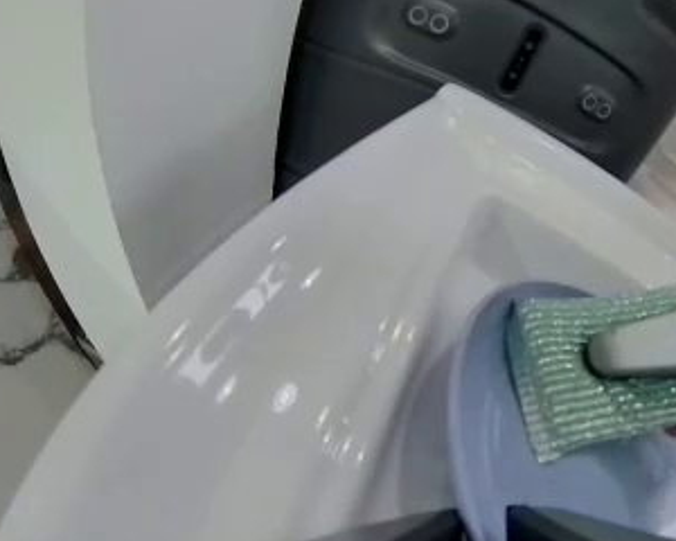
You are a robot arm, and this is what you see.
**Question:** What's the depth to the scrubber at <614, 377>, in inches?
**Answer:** 4.7 in.

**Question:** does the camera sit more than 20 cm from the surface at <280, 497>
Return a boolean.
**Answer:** False

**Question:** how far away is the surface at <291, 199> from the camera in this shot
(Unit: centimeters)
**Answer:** 12.8 cm.

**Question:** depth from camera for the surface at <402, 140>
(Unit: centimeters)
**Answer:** 19.1 cm.

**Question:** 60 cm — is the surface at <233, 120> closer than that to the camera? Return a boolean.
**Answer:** True

